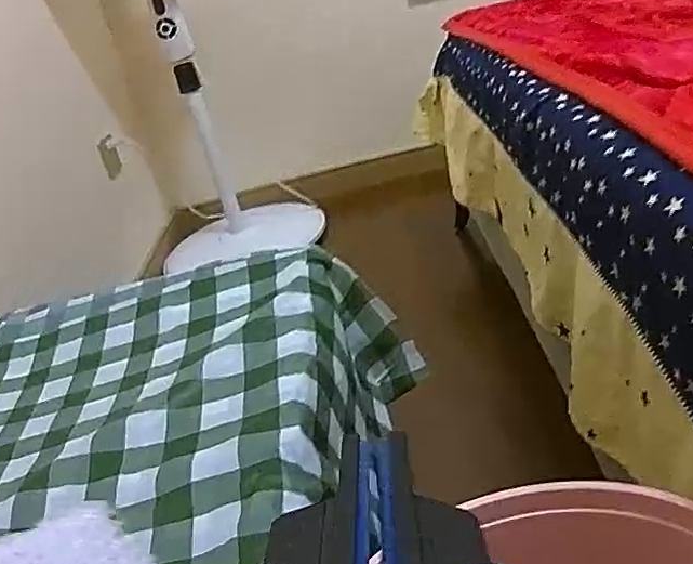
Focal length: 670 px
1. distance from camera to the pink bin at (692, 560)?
Approximately 29.9 cm.
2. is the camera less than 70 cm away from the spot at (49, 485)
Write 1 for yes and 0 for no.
1
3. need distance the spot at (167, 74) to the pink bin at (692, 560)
Approximately 157.5 cm.
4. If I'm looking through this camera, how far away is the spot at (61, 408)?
Approximately 53.3 cm.
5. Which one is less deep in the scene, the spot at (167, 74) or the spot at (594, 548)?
The spot at (594, 548).
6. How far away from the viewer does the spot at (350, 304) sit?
Approximately 64.3 cm.
